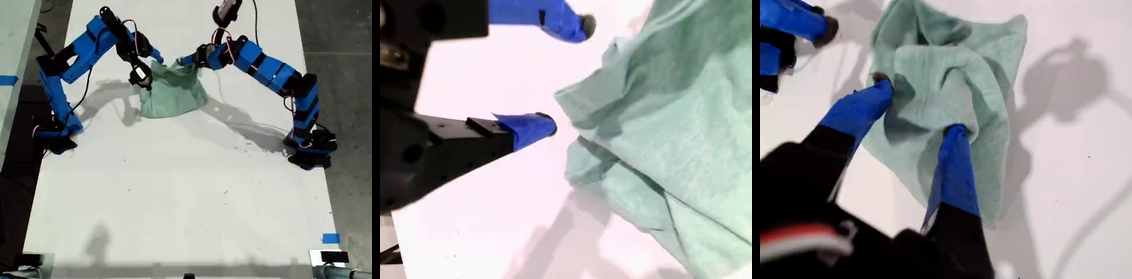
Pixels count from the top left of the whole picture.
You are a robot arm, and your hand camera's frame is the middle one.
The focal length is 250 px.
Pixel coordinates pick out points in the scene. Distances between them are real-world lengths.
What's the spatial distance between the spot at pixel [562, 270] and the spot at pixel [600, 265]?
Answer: 3.5 cm
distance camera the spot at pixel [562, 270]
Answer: 19.1 cm
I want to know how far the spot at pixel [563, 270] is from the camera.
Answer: 19.1 cm
